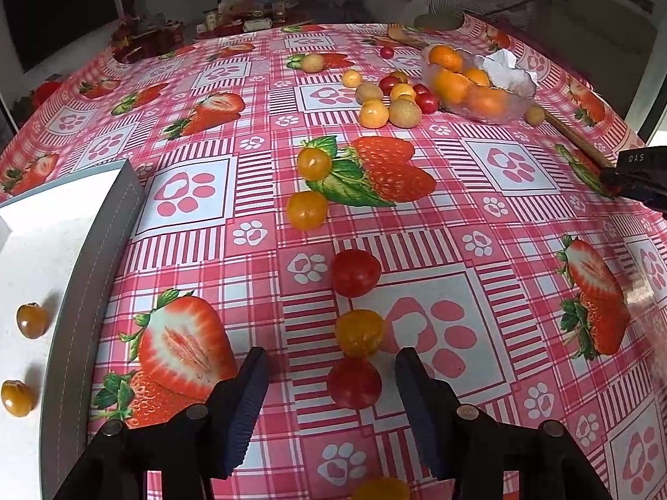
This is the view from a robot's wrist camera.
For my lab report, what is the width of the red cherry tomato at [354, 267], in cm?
2.2 centimeters
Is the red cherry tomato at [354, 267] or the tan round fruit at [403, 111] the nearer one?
the red cherry tomato
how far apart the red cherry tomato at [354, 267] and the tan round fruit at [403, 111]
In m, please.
0.154 meters
